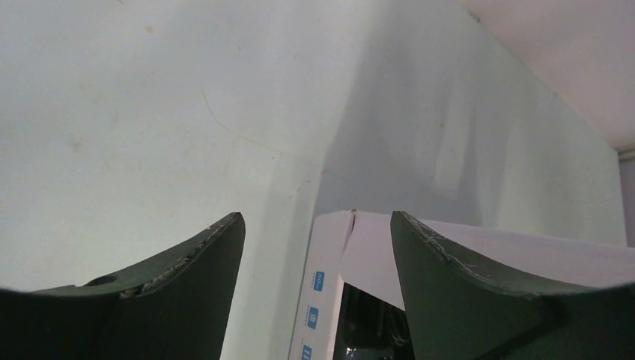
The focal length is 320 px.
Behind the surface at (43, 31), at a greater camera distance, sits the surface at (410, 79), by 19.4 cm.
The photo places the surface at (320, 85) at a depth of 34.9 cm.
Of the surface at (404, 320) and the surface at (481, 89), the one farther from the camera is the surface at (481, 89).
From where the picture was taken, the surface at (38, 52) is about 22.8 cm away.
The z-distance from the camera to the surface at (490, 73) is 53.3 cm.
